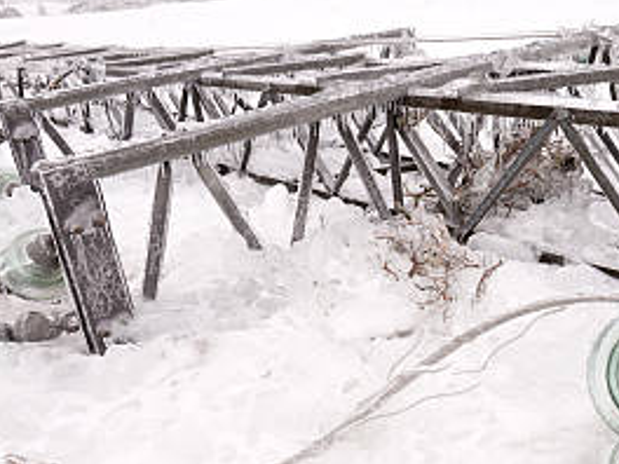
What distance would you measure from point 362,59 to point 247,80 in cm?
193

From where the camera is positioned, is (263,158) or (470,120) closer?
(470,120)

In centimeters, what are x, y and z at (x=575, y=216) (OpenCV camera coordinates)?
(228, -13, 486)

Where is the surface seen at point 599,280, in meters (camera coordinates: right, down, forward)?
(1.98, 0.33, 3.84)

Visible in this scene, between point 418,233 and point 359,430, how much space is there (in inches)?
71.0

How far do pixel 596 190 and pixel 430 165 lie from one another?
1.93 m

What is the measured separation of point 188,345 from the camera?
368cm

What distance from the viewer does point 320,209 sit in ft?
19.4

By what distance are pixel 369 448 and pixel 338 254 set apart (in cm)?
202

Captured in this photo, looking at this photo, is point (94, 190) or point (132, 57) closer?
point (94, 190)

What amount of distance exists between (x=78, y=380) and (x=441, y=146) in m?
5.79

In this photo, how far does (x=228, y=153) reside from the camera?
7671 mm

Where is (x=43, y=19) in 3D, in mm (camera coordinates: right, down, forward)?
(-13600, -11071, 34211)

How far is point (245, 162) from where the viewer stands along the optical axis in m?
7.35

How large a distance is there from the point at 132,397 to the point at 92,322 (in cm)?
59

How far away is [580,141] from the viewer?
3481 mm

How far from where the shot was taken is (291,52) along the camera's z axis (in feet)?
24.6

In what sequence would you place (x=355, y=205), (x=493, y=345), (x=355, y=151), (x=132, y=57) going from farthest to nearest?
(x=132, y=57) → (x=355, y=205) → (x=355, y=151) → (x=493, y=345)

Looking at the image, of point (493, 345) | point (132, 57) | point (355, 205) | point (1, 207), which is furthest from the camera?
point (132, 57)

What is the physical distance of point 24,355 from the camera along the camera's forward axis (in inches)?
150

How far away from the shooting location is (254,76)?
606 cm

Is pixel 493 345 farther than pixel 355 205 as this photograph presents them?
No

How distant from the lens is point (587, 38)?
20.5ft
